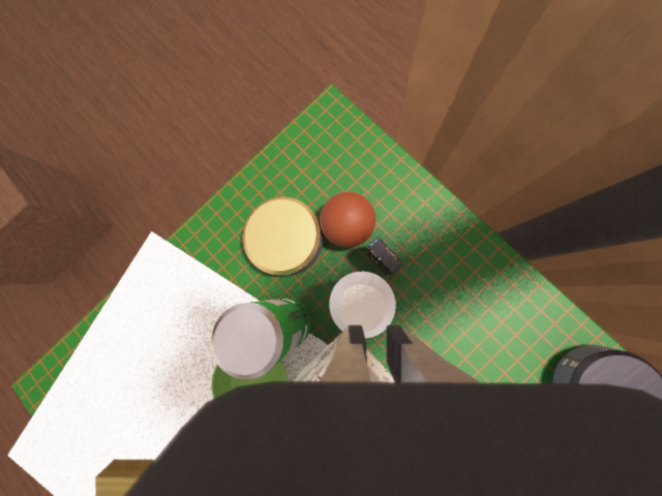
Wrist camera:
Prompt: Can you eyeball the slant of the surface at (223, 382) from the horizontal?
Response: 50 degrees

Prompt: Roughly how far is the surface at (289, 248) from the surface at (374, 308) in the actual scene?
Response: 152 mm

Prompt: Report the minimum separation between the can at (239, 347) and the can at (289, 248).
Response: 25 mm

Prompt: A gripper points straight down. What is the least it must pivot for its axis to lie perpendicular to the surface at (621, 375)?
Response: 0 degrees

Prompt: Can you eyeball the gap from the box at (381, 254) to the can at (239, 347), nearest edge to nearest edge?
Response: 89 mm

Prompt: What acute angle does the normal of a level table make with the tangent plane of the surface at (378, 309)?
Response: 90 degrees

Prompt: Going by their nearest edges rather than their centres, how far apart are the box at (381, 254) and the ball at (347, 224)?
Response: 8 mm

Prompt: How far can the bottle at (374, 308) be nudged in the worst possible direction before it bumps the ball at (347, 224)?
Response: 31 mm

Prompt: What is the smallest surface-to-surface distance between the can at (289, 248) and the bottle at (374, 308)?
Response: 42 mm

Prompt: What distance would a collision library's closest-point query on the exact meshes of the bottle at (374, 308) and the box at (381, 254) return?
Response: 12 mm

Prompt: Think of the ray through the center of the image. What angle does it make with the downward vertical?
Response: 10 degrees

